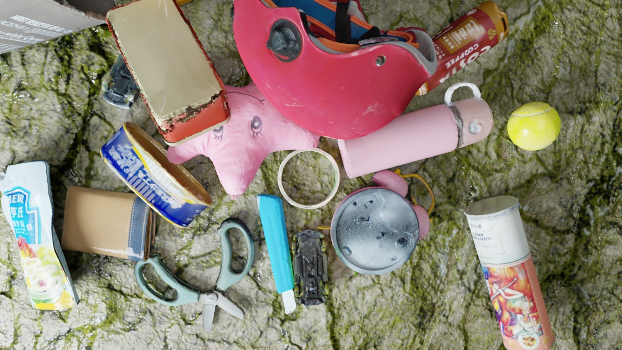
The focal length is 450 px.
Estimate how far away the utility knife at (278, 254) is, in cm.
62.5
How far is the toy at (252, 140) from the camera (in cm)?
56.6
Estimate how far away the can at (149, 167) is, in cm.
57.1
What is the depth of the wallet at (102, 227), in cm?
59.2
